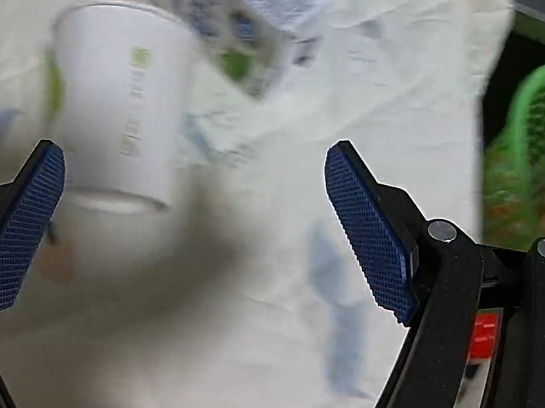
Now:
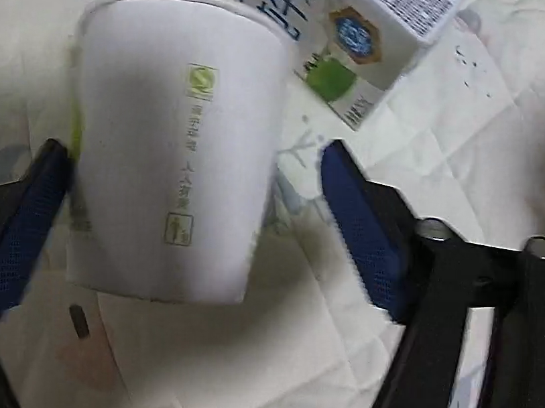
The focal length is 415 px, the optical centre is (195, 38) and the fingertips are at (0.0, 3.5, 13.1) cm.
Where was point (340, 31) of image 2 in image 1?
[234, 28]
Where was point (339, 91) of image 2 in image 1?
[241, 73]
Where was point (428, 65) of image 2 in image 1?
[322, 59]
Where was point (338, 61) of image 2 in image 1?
[237, 51]
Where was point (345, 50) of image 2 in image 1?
[239, 41]
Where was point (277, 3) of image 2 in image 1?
[196, 11]
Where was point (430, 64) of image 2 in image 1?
[324, 59]
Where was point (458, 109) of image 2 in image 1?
[350, 94]
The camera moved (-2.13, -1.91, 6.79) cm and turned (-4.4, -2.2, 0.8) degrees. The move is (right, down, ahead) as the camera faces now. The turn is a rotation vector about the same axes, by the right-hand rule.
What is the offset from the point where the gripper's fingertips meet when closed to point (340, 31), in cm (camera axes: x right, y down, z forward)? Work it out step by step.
In image 1: (234, 28)
Lens distortion: small
Without the rotation = (234, 28) rotated by (4.4, 2.2, -0.8) degrees = (250, -5)
Disparity in x = 250 - 340 = -90 px
Pixels from centre = 250 - 195 = 55 px
Depth = (focal length × move right - pixels from centre × move ahead) / disparity = (415 × (-2.13) - 55 × 6.79) / (-90) = (-883.95 - 373.45) / (-90) = -1257.4 / (-90) = 14.0 cm
Right of the camera ≈ 5.1 cm
Down from the camera ≈ -0.2 cm
Offset = (right, down, depth) - fingertips = (5.1, -0.2, 14.0) - (0.0, 3.5, 13.1) = (5.1, -3.7, 0.9) cm
Would the fingertips close on that exact spot? no
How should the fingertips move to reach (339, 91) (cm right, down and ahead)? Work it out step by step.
In image 1: (241, 73)
Lens distortion: small
Without the rotation = (241, 73) rotated by (4.4, 2.2, -0.8) degrees = (257, 40)
Disparity in x = 257 - 339 = -82 px
Pixels from centre = 257 - 195 = 62 px
Depth = (focal length × move right - pixels from centre × move ahead) / disparity = (415 × (-2.13) - 62 × 6.79) / (-82) = (-883.95 - 420.98) / (-82) = -1304.93 / (-82) = 15.9 cm
Right of the camera ≈ 5.8 cm
Down from the camera ≈ 2.1 cm
Offset = (right, down, depth) - fingertips = (5.8, 2.1, 15.9) - (0.0, 3.5, 13.1) = (5.8, -1.4, 2.8) cm
Would the fingertips close on that exact spot? no
